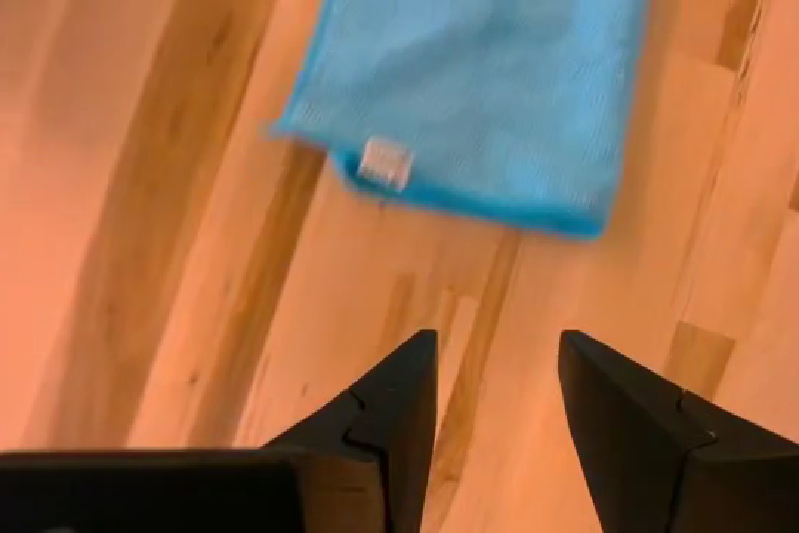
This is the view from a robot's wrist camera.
- the small white tag width: 2.4 cm
